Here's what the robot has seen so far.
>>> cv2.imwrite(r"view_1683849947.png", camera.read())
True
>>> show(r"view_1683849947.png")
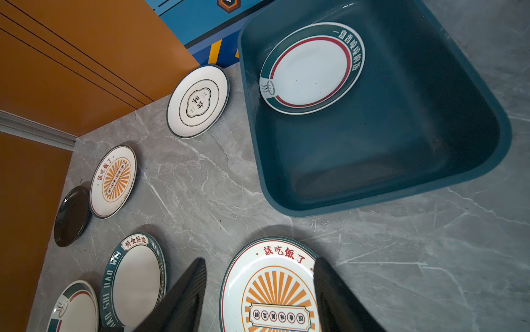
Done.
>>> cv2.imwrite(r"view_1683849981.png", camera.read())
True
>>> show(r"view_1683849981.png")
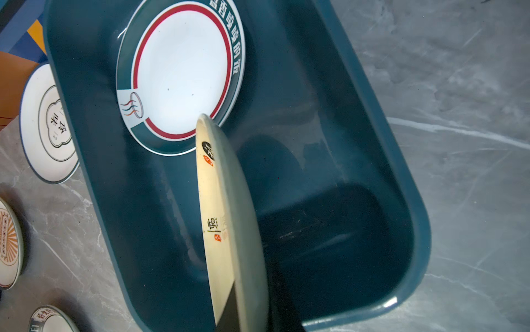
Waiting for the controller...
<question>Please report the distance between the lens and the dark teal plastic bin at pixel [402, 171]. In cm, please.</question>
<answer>9.9</answer>
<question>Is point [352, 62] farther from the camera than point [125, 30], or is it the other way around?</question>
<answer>point [125, 30]</answer>
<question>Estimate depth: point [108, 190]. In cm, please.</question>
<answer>19.0</answer>
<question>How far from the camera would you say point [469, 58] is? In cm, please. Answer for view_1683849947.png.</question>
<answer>25.4</answer>
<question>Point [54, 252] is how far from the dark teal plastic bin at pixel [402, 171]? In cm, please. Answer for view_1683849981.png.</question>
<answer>53.2</answer>
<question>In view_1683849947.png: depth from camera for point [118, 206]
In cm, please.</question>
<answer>45.5</answer>
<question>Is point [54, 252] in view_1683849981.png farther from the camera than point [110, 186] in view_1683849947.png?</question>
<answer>no</answer>
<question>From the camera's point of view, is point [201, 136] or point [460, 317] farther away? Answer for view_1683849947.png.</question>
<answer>point [201, 136]</answer>
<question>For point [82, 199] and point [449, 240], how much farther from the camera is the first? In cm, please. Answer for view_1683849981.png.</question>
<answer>15.5</answer>
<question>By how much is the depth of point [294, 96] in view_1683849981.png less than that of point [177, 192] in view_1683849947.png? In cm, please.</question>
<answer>22.1</answer>
